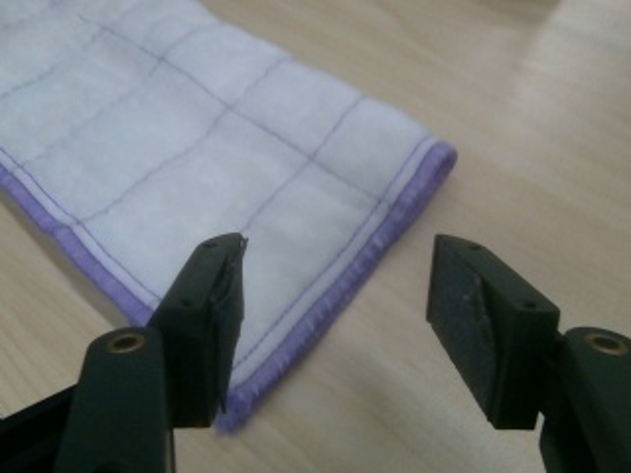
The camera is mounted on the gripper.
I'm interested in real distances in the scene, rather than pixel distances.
What is the Euclidean distance between the point at [93, 278] and the point at [543, 288]? A rough figure will do. Answer: roughly 16 centimetres
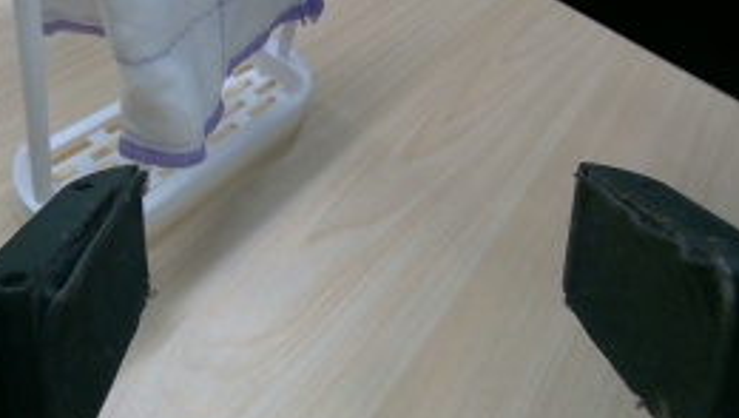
What is the Euclidean distance between the point at [120, 211] and the point at [629, 203]? A rough figure will do. Answer: roughly 7 centimetres
